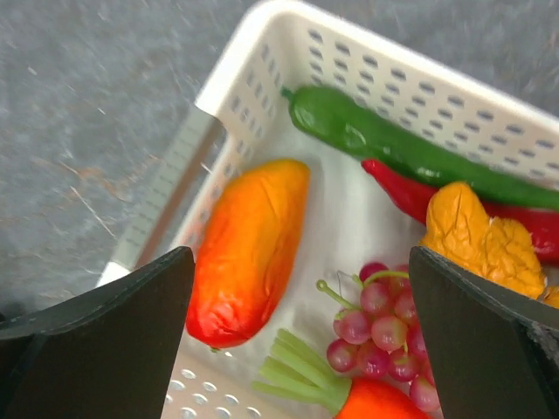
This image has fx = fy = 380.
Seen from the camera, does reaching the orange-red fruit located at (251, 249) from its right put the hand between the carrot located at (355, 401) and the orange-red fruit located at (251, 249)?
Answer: yes
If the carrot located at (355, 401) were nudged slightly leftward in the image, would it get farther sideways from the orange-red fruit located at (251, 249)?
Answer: no
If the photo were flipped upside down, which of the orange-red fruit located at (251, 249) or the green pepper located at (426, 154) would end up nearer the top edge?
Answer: the orange-red fruit
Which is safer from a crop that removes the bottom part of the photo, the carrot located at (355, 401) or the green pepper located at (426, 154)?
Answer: the green pepper
